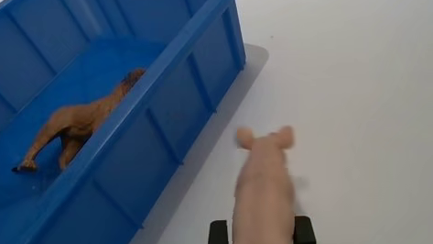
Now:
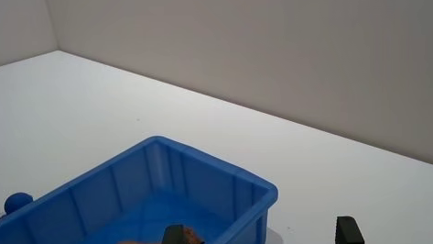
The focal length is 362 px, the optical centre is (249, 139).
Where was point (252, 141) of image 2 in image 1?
out of view
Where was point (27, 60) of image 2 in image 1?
out of view
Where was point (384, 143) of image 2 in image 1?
out of view
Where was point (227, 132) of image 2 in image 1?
out of view
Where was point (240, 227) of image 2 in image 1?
[196, 27]
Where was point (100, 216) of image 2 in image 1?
[25, 85]
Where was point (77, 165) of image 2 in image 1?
out of view
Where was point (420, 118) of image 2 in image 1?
out of view
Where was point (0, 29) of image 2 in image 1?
out of view
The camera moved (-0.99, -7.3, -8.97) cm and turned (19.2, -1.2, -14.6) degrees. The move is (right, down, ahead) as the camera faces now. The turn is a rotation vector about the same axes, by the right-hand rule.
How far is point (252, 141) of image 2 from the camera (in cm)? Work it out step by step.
Match in image 1: out of view, so can't triangulate
Depth by eye ≈ 55.2 cm
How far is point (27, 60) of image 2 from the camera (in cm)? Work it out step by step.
Match in image 1: out of view, so can't triangulate
Depth by eye ≈ 85.2 cm
